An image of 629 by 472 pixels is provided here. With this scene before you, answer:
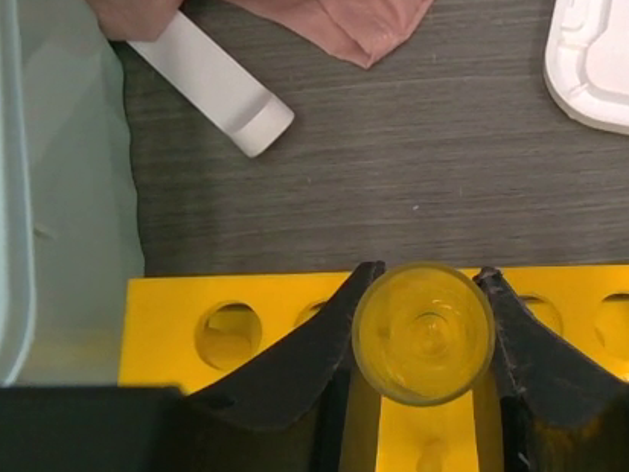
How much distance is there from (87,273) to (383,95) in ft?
0.529

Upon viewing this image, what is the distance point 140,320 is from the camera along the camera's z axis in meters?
0.226

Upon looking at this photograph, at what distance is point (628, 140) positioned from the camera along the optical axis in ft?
0.971

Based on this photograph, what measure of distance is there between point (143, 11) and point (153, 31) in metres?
0.012

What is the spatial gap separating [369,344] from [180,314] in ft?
0.428

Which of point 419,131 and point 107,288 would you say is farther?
point 419,131

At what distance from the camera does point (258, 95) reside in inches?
12.44

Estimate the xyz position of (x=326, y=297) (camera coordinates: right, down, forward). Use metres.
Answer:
(0.005, 0.020, 0.216)

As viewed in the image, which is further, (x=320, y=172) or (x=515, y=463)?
(x=320, y=172)

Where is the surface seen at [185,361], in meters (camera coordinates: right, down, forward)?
(-0.039, 0.039, 0.221)

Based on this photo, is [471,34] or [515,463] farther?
[471,34]

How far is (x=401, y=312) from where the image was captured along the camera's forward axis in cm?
10.6

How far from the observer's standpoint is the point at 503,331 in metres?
0.100

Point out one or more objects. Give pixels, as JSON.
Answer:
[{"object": "small clear tube", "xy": [422, 338]}]

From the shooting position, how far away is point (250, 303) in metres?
0.221

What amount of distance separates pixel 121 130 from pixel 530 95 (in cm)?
19.8

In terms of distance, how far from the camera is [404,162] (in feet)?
1.038

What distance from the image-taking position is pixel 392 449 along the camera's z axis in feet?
0.636
